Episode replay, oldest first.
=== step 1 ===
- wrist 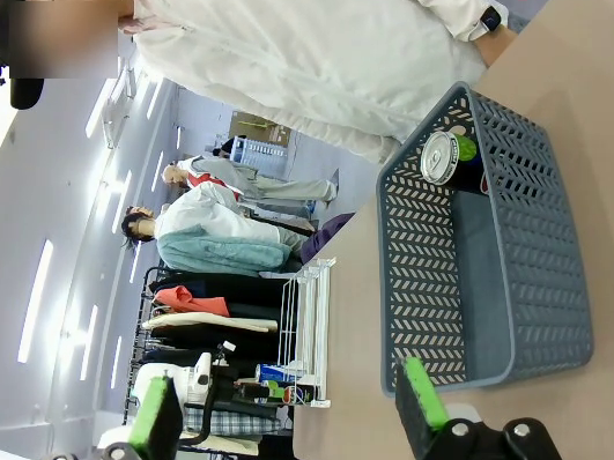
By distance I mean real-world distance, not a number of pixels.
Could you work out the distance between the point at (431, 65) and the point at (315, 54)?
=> about 183 millimeters
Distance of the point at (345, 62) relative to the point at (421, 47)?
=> about 121 millimeters
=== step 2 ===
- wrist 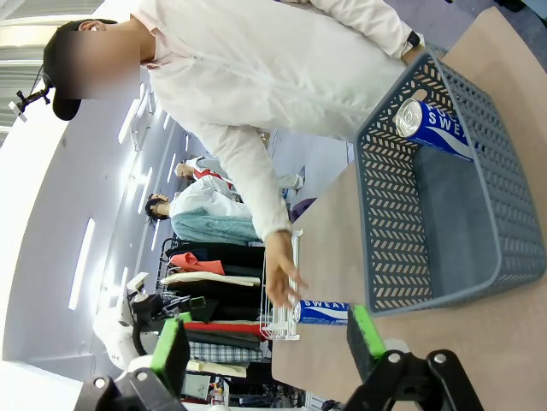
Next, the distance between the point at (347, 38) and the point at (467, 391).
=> about 629 millimeters
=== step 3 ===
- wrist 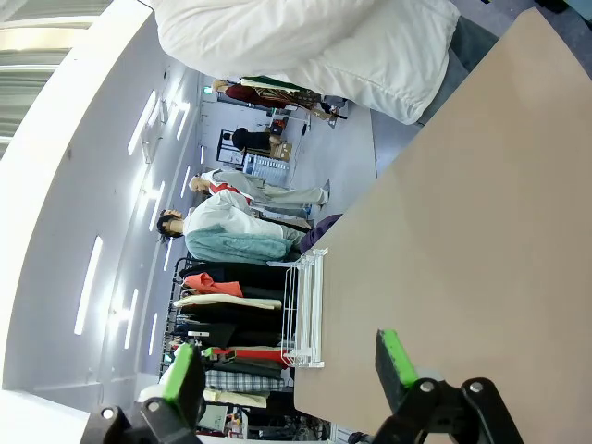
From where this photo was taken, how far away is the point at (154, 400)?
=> about 90 millimeters
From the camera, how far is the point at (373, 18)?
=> about 531 millimeters
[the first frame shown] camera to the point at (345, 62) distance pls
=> about 617 millimeters
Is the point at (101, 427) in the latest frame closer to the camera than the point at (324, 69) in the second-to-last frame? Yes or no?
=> yes
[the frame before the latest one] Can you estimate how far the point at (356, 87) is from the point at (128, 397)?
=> about 656 millimeters
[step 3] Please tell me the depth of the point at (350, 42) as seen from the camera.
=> about 554 millimeters
